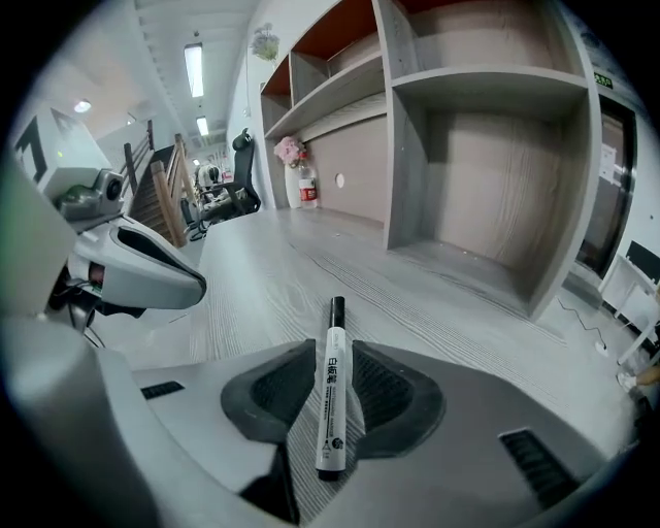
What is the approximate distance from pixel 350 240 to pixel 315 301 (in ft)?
0.58

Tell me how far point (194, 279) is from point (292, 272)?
0.14 meters

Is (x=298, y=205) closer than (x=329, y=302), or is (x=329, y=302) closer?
(x=329, y=302)

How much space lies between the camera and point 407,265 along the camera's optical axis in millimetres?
226

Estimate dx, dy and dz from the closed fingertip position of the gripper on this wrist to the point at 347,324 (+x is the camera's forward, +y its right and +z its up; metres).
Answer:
(0.040, 0.021, -0.006)

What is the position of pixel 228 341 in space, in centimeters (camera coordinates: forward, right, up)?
(13.1, -10.5, -7.8)

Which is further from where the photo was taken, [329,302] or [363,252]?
[363,252]

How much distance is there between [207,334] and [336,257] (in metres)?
0.21

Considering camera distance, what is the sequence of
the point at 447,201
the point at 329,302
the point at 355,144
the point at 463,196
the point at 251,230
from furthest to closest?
the point at 251,230
the point at 355,144
the point at 447,201
the point at 463,196
the point at 329,302

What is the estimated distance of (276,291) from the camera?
19.5 centimetres

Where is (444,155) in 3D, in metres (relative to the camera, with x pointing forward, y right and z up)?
(0.222, 0.215, 0.210)

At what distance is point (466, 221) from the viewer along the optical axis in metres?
0.24

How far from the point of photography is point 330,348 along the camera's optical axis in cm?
11.7

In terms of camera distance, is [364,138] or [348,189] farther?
[348,189]

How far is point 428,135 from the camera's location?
223mm

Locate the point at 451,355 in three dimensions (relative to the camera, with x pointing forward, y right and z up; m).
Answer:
(0.104, 0.103, -0.078)

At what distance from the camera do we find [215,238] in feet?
1.40

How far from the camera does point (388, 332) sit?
13.4 cm

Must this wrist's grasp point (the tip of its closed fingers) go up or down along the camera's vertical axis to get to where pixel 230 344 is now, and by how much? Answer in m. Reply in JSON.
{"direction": "down", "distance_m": 0.027}

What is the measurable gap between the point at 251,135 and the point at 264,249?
1626mm

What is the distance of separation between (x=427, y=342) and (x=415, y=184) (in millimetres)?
267

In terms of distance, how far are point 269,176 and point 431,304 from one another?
0.76 m

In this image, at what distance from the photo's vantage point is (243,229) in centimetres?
47.0

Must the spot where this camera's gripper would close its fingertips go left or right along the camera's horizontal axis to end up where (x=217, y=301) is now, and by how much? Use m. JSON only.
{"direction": "left", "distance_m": 0.151}

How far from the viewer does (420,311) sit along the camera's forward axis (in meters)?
0.15

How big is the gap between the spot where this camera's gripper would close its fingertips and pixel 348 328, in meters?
0.04

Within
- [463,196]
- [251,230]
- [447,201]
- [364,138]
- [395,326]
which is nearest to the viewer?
[395,326]
